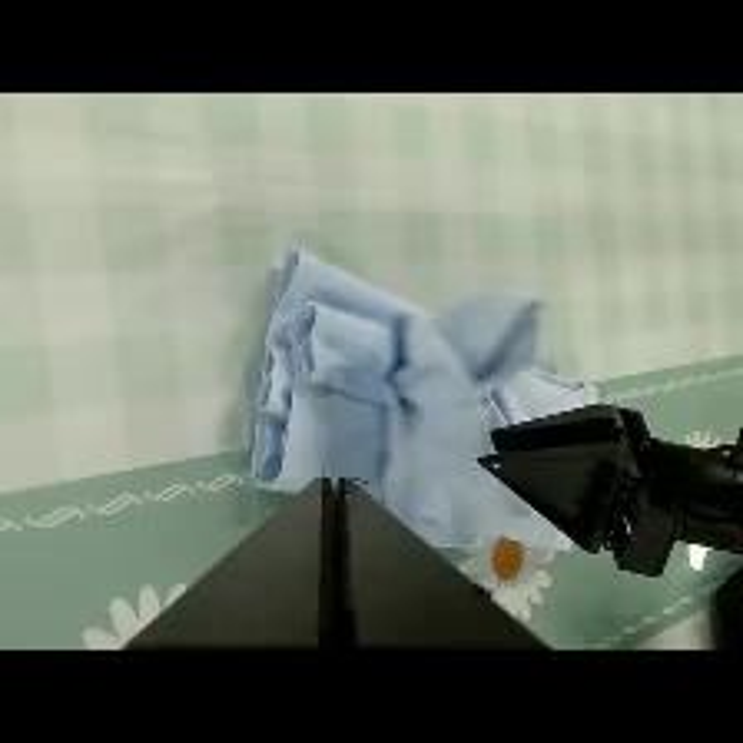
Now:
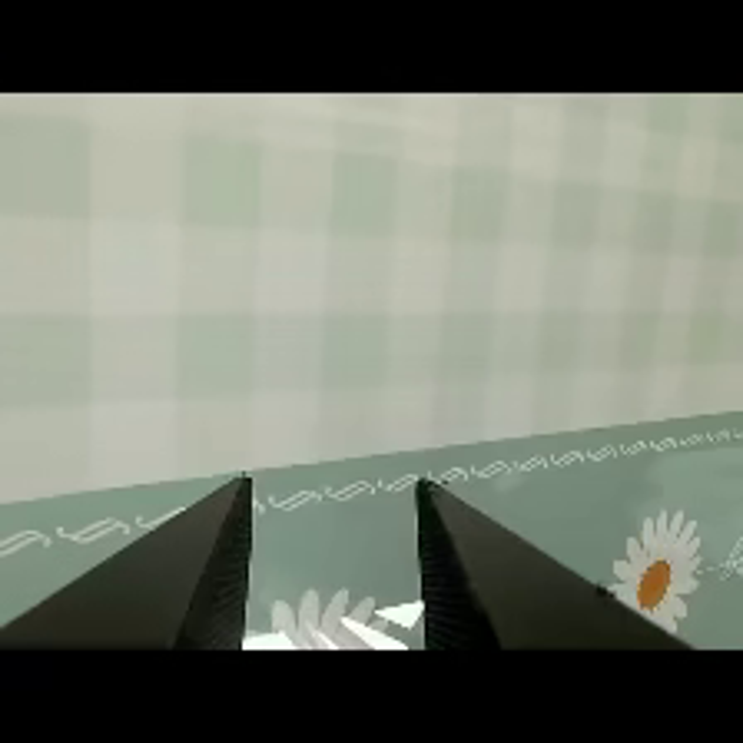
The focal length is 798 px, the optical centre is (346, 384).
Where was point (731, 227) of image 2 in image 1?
[499, 230]
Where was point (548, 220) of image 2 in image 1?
[317, 240]
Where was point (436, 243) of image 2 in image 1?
[210, 269]
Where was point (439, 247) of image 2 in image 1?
[214, 272]
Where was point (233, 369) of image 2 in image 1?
[30, 395]
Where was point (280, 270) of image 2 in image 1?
[61, 305]
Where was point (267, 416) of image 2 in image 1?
[70, 434]
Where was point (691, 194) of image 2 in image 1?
[452, 206]
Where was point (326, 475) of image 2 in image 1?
[140, 483]
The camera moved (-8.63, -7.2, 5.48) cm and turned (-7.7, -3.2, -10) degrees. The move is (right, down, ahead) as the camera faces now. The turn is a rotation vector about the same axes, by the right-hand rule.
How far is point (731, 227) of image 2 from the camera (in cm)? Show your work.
In image 1: (499, 230)
Lens distortion: small
With the camera's turn undone = (499, 230) rotated by (7.7, 3.2, 10) degrees = (587, 148)
Shift in x = 587 − 731 = -144 px
Pixels from centre = 587 − 346 = 241 px
Depth = (focal length × move right − pixels from centre × move ahead) / shift = (798 × (-8.63) − 241 × 5.48) / (-144) = (-6886.74 − 1320.68) / (-144) = -8207.42 / (-144) = 57.0 cm
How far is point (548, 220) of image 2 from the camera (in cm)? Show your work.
In image 1: (317, 240)
Lens distortion: small
With the camera's turn undone = (317, 240) rotated by (7.7, 3.2, 10) degrees = (397, 127)
Shift in x = 397 − 548 = -151 px
Pixels from centre = 397 − 346 = 51 px
Depth = (focal length × move right − pixels from centre × move ahead) / shift = (798 × (-8.63) − 51 × 5.48) / (-151) = (-6886.74 − 279.48) / (-151) = -7166.22 / (-151) = 47.5 cm
